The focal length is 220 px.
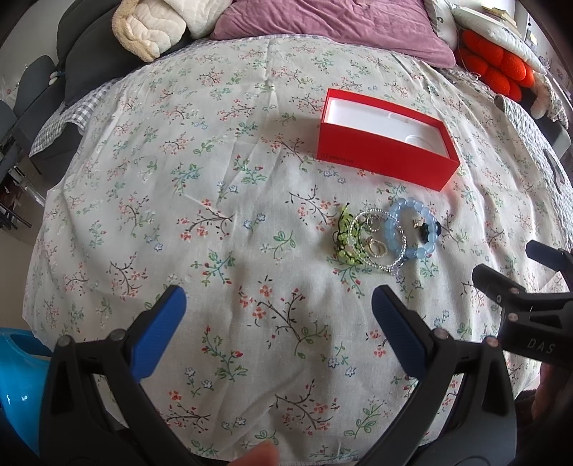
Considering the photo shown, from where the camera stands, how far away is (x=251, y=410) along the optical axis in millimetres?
134

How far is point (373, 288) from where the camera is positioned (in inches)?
7.20

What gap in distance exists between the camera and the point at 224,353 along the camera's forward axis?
156 millimetres

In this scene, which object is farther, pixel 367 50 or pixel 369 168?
pixel 367 50

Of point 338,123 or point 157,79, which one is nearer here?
point 338,123

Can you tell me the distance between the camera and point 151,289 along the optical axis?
0.586 feet

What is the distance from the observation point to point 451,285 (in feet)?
0.553

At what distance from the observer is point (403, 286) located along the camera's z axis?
0.180 meters

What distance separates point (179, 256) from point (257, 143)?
16.8 centimetres

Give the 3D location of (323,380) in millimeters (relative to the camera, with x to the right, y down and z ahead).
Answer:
(37, 124, 142)

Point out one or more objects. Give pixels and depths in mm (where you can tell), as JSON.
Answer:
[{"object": "green bead bracelet", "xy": [345, 240]}, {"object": "floral cloth", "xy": [178, 179], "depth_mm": 250}, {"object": "open red box", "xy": [383, 157], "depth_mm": 225}, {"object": "light blue bead bracelet", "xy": [411, 229]}, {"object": "clear bead bracelet", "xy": [372, 244]}]

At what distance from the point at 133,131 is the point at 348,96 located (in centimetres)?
38.3

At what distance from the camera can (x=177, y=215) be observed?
0.223 metres

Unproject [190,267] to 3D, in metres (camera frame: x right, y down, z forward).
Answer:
(-0.082, 0.039, 0.195)

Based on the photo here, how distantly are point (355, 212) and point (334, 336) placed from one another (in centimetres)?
12.6

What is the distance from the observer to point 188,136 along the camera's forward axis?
0.956 ft

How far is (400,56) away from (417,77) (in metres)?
0.138

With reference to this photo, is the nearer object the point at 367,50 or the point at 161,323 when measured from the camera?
the point at 161,323
